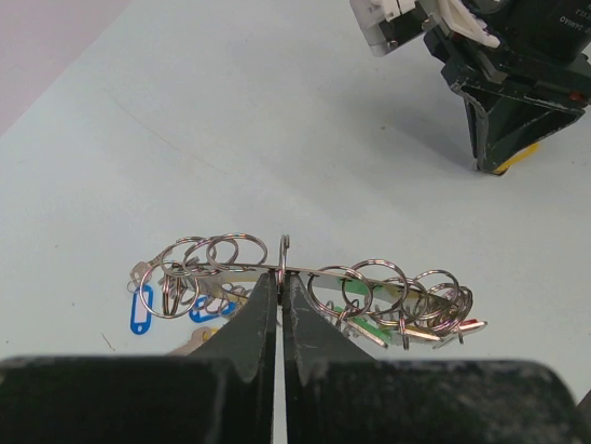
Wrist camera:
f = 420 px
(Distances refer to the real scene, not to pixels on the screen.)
* **pixel (174, 53) to pixel (245, 111) dist:** 15.7 centimetres.
* **shallower of pixel (174, 53) and pixel (245, 111):** Pixel (245, 111).
* **camera distance pixel (246, 147) minus pixel (381, 353):** 12.2 centimetres.
* **pixel (247, 169) depth value:** 43.5 centimetres.
* **estimated depth of pixel (160, 5):** 58.8 centimetres.
* **pixel (195, 213) depth (from camera):** 43.4 centimetres.
